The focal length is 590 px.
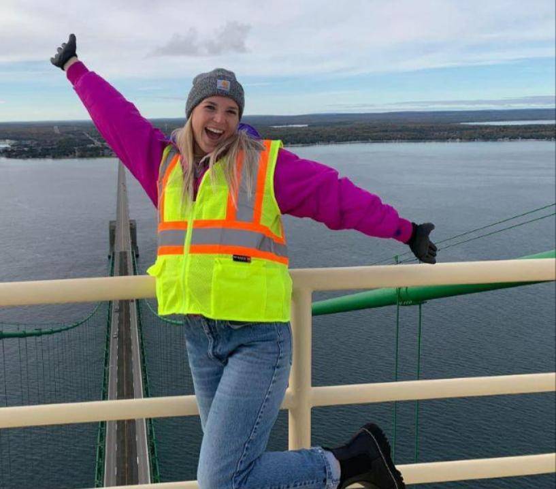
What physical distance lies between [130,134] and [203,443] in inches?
26.4

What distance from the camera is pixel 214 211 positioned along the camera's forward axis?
114 cm

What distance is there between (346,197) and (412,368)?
56.3ft

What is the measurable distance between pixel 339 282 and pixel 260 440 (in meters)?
0.36

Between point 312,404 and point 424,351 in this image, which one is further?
point 424,351

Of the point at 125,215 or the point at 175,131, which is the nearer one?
the point at 175,131

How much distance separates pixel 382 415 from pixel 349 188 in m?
16.6

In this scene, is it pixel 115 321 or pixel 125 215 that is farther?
pixel 115 321

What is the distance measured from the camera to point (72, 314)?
29.8 m

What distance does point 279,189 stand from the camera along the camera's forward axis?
1169 mm

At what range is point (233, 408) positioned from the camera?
109cm

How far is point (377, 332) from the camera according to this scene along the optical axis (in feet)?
63.7

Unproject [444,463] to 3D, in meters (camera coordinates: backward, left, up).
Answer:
(-1.41, -0.40, -0.53)

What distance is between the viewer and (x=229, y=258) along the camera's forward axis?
111cm

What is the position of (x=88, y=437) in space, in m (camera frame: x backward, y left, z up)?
(-22.52, 7.28, -7.40)

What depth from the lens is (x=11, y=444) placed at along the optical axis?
85.1ft

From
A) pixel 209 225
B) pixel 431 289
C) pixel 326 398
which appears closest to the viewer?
pixel 209 225

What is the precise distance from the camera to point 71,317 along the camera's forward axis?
1168 inches

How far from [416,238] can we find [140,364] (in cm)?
2470

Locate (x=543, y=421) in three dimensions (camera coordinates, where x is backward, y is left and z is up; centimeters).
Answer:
(-1747, -790, -528)

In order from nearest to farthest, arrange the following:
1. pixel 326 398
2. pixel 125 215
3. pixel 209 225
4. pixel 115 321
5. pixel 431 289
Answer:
pixel 209 225 < pixel 326 398 < pixel 431 289 < pixel 125 215 < pixel 115 321

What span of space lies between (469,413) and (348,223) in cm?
1860

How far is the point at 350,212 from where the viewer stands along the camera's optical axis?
119 cm
